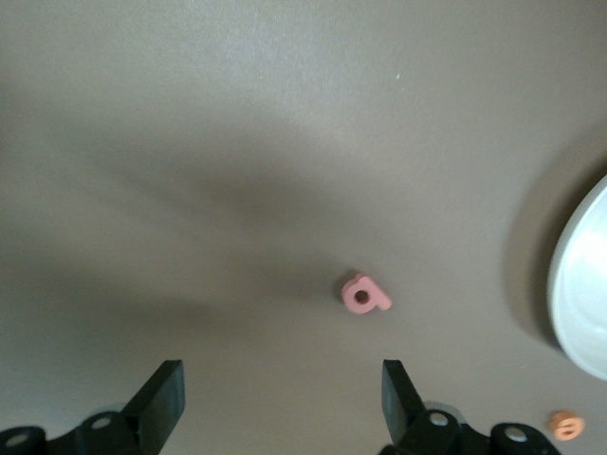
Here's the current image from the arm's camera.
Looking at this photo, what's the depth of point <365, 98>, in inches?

8.6

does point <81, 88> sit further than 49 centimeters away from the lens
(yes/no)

No.

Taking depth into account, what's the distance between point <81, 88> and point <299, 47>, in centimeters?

12.2

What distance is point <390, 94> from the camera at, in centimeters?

21.9

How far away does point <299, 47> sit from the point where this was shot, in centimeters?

20.6

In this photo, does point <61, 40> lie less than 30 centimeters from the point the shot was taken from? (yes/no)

Yes.

